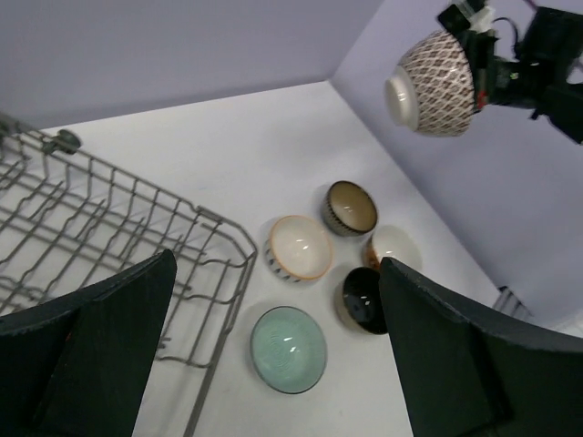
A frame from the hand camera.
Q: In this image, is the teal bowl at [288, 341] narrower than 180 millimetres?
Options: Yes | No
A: Yes
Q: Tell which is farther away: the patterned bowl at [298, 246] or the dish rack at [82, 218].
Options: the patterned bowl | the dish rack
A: the patterned bowl
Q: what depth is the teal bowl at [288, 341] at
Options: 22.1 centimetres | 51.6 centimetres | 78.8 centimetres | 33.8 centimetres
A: 51.6 centimetres
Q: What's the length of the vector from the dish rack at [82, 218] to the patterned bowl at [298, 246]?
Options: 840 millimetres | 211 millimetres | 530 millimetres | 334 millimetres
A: 334 millimetres
